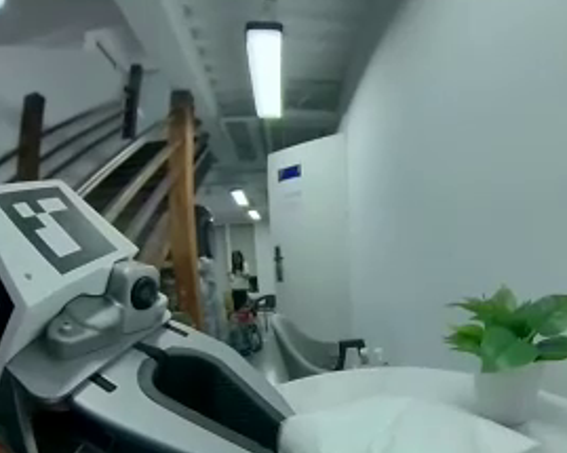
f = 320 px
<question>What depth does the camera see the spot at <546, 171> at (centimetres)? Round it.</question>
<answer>The camera is 51 cm from the spot at <546, 171>.</answer>
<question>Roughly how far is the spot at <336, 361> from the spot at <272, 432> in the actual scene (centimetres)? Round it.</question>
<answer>My estimate is 125 cm.</answer>
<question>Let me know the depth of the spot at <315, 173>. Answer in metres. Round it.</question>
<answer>Around 3.11 m.</answer>
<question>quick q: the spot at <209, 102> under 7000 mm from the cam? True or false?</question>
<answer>true</answer>
